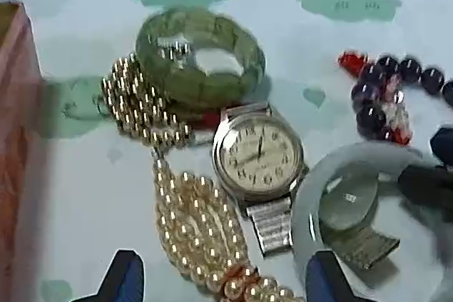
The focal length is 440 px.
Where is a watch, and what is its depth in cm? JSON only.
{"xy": [259, 154], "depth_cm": 16.5}
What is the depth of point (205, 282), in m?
0.14
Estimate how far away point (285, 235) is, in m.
0.16
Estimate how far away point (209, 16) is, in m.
0.22
